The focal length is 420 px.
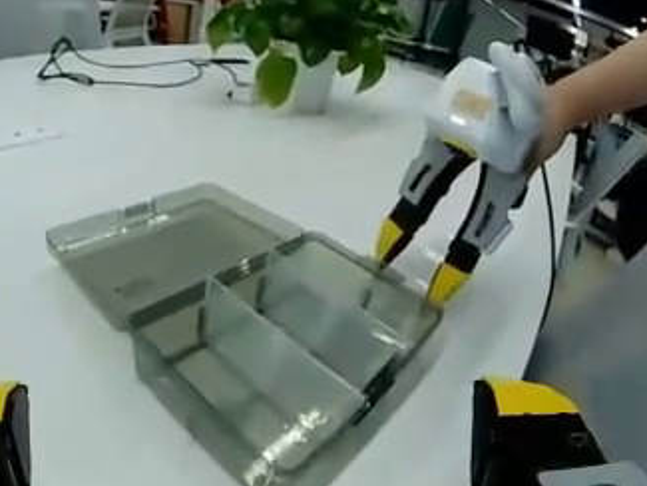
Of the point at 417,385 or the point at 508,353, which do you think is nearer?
the point at 417,385

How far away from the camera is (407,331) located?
281 millimetres

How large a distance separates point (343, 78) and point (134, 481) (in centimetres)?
116.6

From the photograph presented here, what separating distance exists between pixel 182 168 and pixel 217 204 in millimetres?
128

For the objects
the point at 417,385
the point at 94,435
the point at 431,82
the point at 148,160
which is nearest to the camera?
the point at 94,435

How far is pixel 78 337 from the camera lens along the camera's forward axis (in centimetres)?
22.5

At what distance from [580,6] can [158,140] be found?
6096 millimetres

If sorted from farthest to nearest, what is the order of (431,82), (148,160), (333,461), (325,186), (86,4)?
(431,82) > (86,4) > (325,186) > (148,160) > (333,461)

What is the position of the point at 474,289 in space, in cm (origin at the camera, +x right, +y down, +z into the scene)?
(14.6, 4.6, 38.4)

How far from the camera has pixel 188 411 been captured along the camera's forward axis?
0.686 feet

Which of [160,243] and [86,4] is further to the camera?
[86,4]

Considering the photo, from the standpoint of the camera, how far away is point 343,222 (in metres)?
0.43

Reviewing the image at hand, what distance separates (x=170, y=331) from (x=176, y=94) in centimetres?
59.0

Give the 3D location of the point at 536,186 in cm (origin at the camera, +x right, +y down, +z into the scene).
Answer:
(40.8, -9.6, 72.0)

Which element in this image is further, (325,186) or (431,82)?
(431,82)

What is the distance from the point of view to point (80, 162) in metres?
0.41

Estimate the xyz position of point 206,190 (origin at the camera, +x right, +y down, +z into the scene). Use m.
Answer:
(-0.103, -0.046, 0.360)

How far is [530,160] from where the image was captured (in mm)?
268

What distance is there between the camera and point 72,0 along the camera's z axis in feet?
2.91

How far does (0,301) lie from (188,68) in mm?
814

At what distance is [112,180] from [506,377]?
41.0 centimetres

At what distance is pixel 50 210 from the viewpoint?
319mm

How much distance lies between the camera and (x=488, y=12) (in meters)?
4.53
